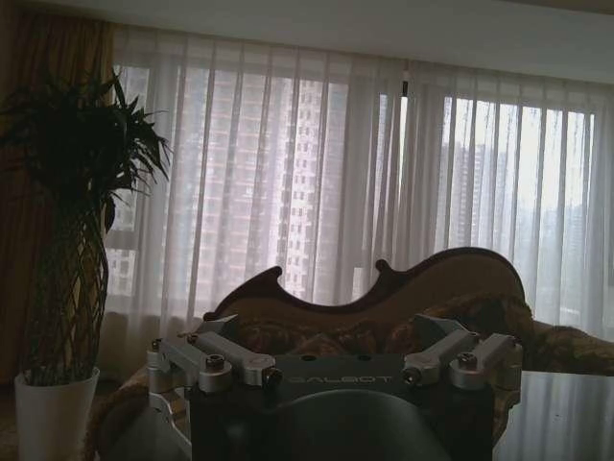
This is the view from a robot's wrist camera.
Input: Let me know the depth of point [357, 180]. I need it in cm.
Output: 258.4 centimetres
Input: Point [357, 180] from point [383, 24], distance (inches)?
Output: 37.0 inches
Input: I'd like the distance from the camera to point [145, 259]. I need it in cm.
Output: 245.9 centimetres
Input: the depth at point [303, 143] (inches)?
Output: 100.4 inches
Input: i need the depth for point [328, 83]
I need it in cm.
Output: 257.6 centimetres
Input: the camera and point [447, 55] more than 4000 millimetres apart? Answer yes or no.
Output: No
